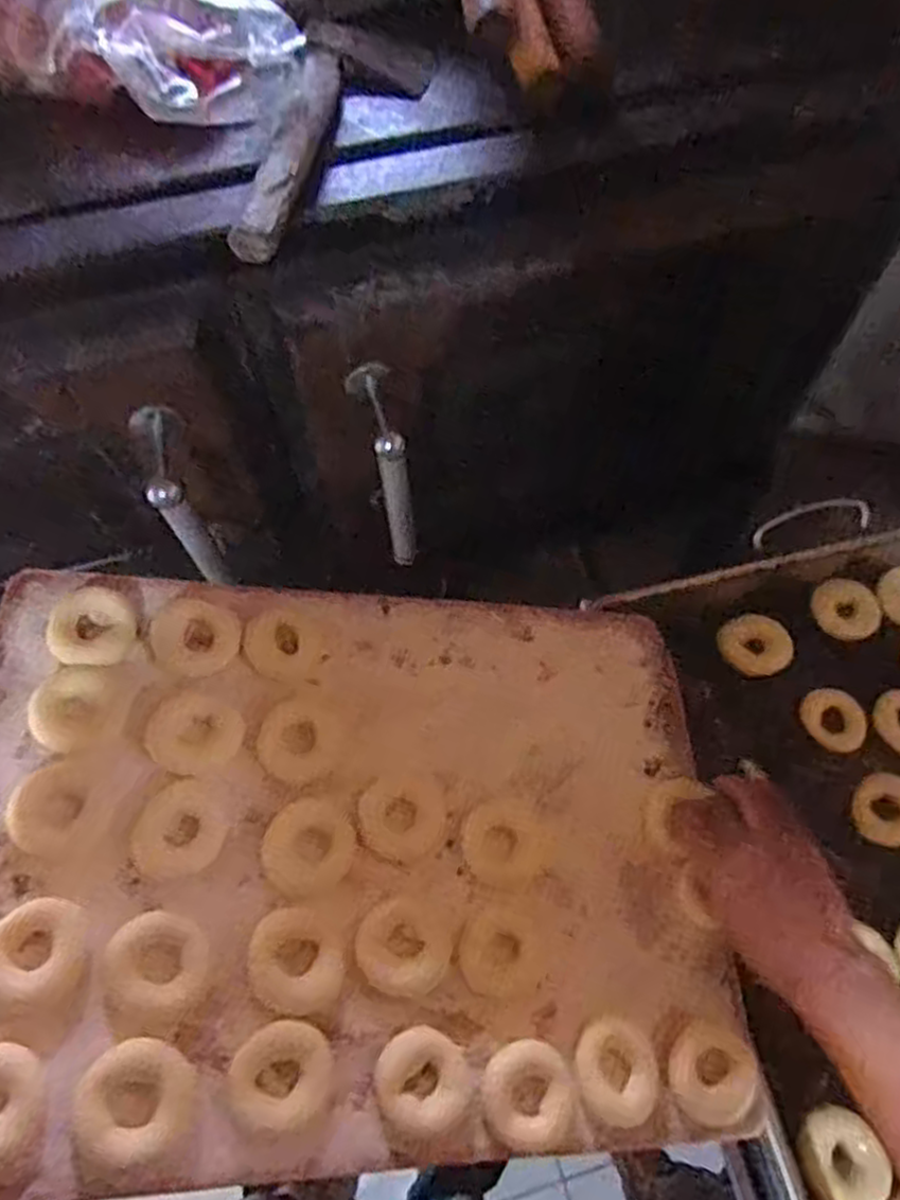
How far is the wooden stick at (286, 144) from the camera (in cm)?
54.4
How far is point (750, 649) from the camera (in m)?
0.814
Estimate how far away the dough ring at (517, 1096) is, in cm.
53.4
